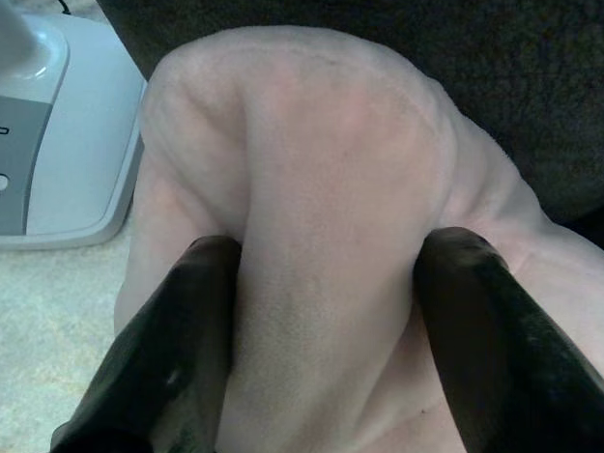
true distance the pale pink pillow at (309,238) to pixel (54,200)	34.0 centimetres.
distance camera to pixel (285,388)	7.6 centimetres.
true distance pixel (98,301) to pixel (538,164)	35.4 centimetres.
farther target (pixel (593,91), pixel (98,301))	Pixel (98,301).
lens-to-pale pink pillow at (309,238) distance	7.2 centimetres.
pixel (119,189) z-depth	36.5 centimetres.
